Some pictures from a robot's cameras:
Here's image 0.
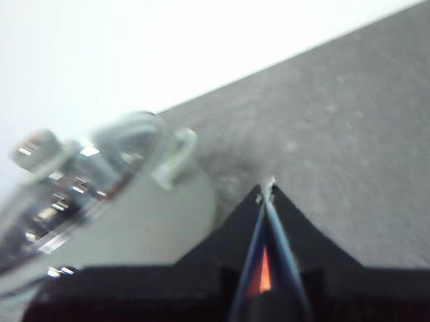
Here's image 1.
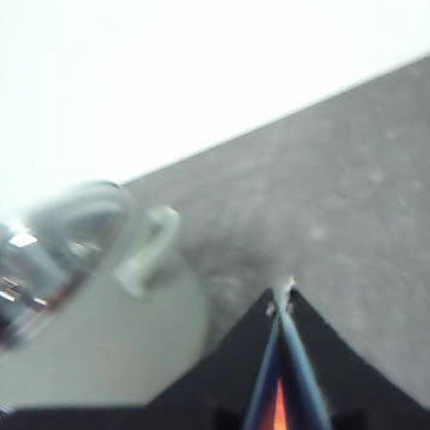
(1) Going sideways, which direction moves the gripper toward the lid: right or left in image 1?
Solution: left
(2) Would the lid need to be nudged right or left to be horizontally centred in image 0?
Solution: right
